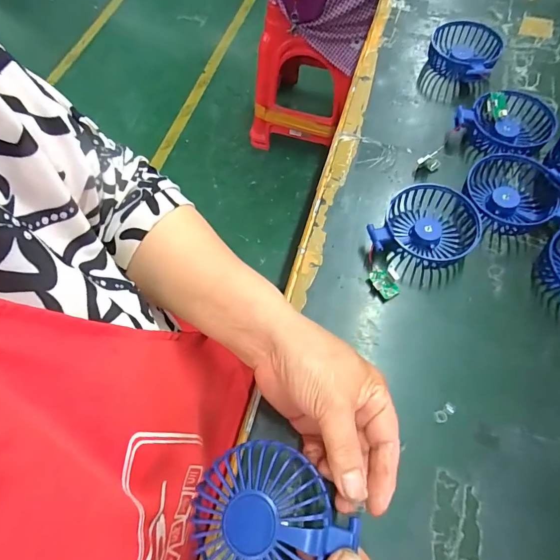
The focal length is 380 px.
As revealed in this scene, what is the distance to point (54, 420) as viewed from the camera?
0.195 meters

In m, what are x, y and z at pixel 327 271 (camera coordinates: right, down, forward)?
(0.049, -0.009, 0.391)

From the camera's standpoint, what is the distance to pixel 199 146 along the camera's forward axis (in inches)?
53.76

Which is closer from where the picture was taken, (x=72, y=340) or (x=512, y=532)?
(x=72, y=340)

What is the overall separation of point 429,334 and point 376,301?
57 mm

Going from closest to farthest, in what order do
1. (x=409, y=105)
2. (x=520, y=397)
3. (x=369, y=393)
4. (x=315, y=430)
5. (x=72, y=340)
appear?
1. (x=72, y=340)
2. (x=369, y=393)
3. (x=315, y=430)
4. (x=520, y=397)
5. (x=409, y=105)

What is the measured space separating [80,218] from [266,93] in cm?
106.5

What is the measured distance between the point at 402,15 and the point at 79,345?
0.621 metres

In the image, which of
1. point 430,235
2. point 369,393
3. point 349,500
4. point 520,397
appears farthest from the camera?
point 430,235

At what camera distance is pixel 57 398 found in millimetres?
200

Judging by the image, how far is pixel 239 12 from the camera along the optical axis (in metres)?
1.601

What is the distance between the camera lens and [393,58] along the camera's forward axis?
1.690ft

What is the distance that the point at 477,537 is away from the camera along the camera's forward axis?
0.291m

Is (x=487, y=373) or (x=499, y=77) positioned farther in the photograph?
(x=499, y=77)

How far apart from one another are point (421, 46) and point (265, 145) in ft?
2.833

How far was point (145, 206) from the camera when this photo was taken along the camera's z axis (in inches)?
12.04

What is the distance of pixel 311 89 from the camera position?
150.8 centimetres

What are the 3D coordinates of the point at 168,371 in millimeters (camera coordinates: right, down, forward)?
(-87, 71, 301)

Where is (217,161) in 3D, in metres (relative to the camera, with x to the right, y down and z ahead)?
(-0.223, -0.424, 1.358)

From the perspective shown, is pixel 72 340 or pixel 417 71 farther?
pixel 417 71

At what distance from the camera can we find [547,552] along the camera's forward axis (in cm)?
28.5

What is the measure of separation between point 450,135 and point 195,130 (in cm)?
112.8

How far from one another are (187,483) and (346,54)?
3.441 feet
